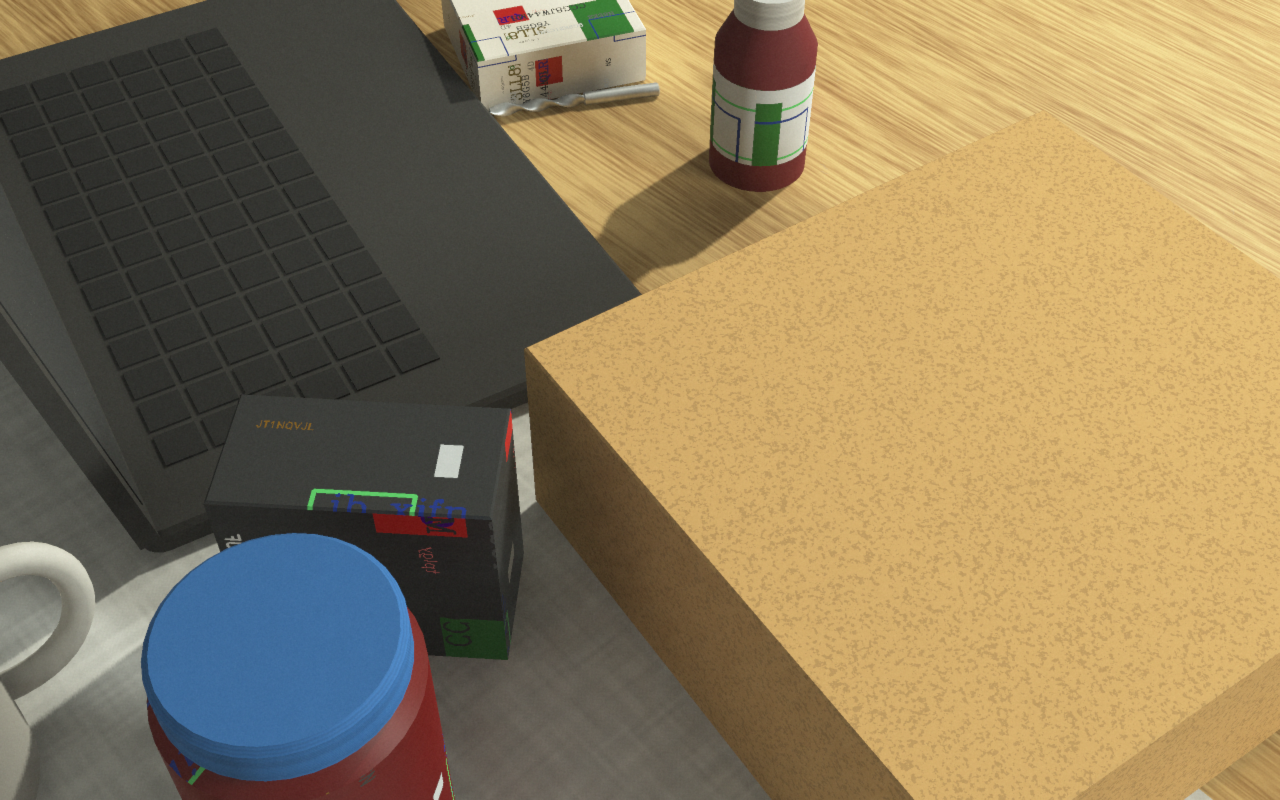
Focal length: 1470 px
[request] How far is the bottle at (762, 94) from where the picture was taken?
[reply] The bottle at (762, 94) sits 63.4 cm from the camera.
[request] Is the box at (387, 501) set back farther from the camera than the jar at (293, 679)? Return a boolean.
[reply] True
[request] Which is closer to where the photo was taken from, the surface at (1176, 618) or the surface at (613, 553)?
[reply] When the surface at (1176, 618) and the surface at (613, 553) are compared by distance to the camera, the closer is the surface at (1176, 618).
